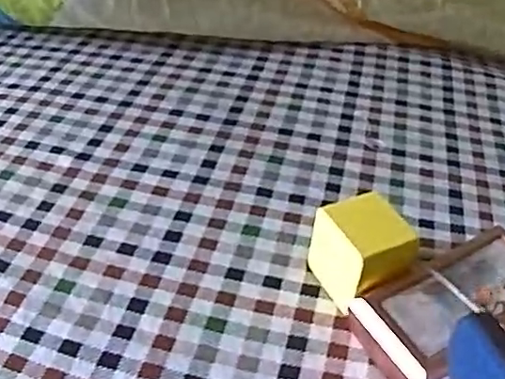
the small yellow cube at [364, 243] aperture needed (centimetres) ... 3.6
